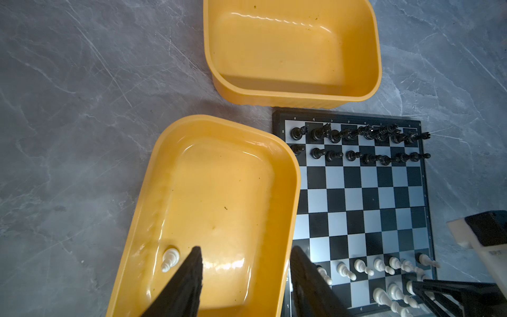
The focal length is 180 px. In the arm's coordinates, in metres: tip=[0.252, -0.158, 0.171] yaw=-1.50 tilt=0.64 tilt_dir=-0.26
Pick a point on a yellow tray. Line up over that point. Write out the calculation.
Yellow tray: pixel (219, 196)
Going straight down, the gripper lands at: (219, 211)
Offset right in the picture ~ -0.001 m
Offset up in the picture ~ 0.018 m
Picture right, in the arm's axes = (cos(yaw), sin(yaw)) = (cos(-1.50), sin(-1.50)) = (0.071, -0.997)
Picture up, in the arm's axes = (-sin(yaw), cos(yaw)) = (0.997, 0.071)
Move = offset right * picture right + offset up * picture up = -0.001 * (0.071, -0.997) + 0.018 * (0.997, 0.071) = (0.018, 0.002) m
New position = tip + move = (0.252, -0.158) + (0.018, 0.002) = (0.270, -0.156) m
Length of the move = sqrt(0.018**2 + 0.002**2) = 0.018 m
Already lined up (within 0.02 m)? 0.018 < 0.02, so yes
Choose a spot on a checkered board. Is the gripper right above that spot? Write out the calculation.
Checkered board: pixel (363, 216)
Going straight down, the gripper lands at: (219, 211)
Offset right in the picture ~ 0.223 m
Offset up in the picture ~ -0.015 m
Picture right, in the arm's axes = (cos(yaw), sin(yaw)) = (cos(-1.50), sin(-1.50)) = (0.071, -0.997)
Picture up, in the arm's axes = (-sin(yaw), cos(yaw)) = (0.997, 0.071)
Move = offset right * picture right + offset up * picture up = 0.223 * (0.071, -0.997) + (-0.015) * (0.997, 0.071) = (0.001, -0.223) m
New position = tip + move = (0.252, -0.158) + (0.001, -0.223) = (0.253, -0.381) m
Length of the move = sqrt(0.001**2 + (-0.223)**2) = 0.223 m
Lined up (within 0.02 m)? 0.223 >= 0.02, so no
